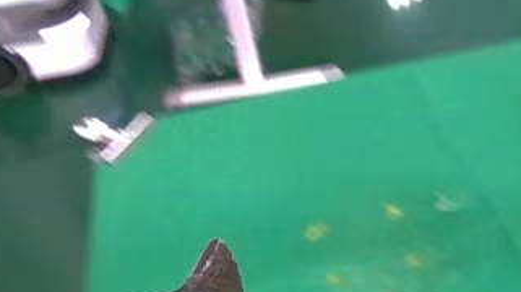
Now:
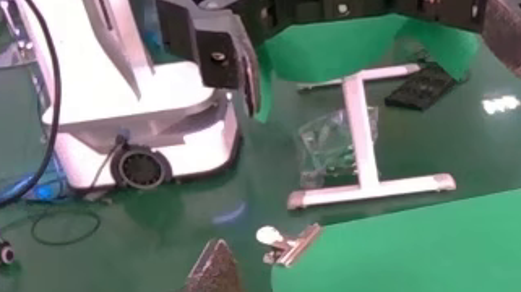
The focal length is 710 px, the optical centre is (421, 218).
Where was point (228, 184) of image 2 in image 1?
[98, 85]
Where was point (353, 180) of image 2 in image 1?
[234, 76]
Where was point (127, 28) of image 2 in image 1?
out of view
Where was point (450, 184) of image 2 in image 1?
[338, 75]
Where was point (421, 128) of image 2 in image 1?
[309, 20]
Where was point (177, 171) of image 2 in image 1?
[39, 73]
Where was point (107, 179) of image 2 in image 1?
out of view
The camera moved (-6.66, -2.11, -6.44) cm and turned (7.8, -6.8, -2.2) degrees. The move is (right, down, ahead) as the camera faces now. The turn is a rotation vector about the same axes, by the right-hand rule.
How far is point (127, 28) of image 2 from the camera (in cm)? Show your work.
Same point in image 1: out of view, so can't triangulate
Depth by eye ≈ 232.9 cm
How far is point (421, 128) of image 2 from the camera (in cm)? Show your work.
Same point in image 1: (309, 20)
Lens distortion: small
Corrected for the turn = (309, 20) rotated by (-7.8, 6.8, 2.2) degrees = (402, 120)
Parallax in x = 402 - 421 = -19 px
Pixels from centre = 402 - 421 = -19 px
Depth = (focal length * move right - pixels from centre * move ahead) / parallax = (710 * (-6.66) - (-19) * (-6.44)) / (-19) = (-4728.6 - 122.36) / (-19) = -4850.96 / (-19) = 255.3 cm
